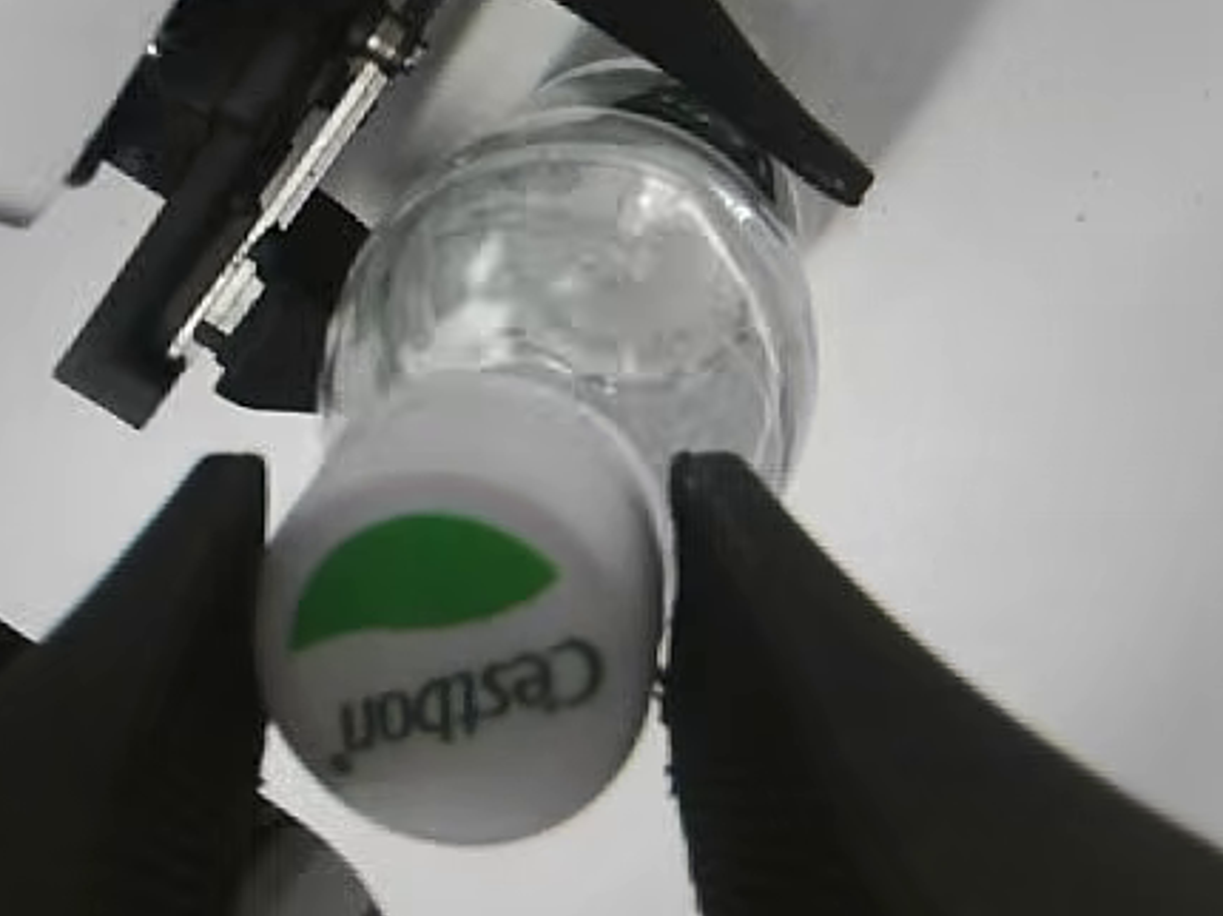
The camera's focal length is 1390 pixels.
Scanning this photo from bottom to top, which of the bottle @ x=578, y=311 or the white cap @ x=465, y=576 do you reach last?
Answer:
the bottle
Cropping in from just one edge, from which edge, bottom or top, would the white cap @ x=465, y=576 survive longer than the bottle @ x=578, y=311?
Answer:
top
